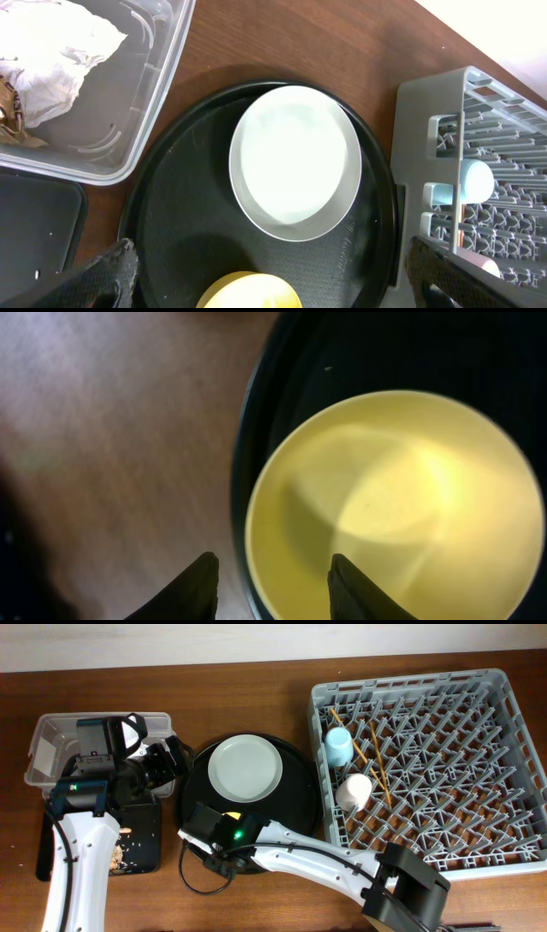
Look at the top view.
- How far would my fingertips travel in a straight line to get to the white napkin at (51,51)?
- 24.9 centimetres.
